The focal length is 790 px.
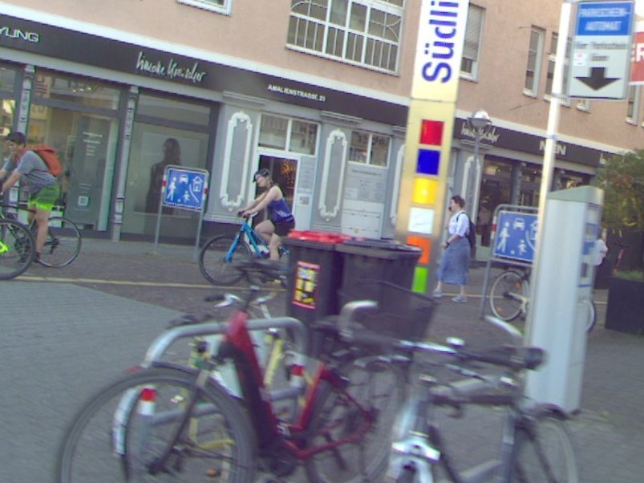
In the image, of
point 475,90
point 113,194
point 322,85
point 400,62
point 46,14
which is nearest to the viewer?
point 46,14

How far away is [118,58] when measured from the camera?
15.8 m

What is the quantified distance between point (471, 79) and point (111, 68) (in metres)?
9.28

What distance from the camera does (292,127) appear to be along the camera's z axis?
18.0m

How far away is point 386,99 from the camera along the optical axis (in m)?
19.0

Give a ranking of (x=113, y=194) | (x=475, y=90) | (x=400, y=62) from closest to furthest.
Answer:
(x=113, y=194)
(x=400, y=62)
(x=475, y=90)

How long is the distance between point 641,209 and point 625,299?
4.34ft

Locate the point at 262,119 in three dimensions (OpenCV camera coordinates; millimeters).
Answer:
(-1257, -2585, 17702)

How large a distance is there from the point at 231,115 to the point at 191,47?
1.56 metres

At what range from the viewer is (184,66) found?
16430 millimetres

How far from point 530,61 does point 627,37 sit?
68.0ft

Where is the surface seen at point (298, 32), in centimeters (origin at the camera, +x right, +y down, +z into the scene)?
(-49, -455, 1799)

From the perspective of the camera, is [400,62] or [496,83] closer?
[400,62]

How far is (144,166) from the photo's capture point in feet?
54.8

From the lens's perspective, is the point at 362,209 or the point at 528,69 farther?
the point at 528,69

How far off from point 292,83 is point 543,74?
320 inches

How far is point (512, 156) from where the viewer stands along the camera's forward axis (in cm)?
2141

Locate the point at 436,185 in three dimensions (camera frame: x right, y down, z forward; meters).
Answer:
(1.19, -0.55, 8.07)

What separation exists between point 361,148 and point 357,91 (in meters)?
2.80

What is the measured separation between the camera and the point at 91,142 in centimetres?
1616

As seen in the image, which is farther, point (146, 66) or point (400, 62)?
point (400, 62)

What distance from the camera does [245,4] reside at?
1706cm

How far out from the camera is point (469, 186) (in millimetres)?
20636
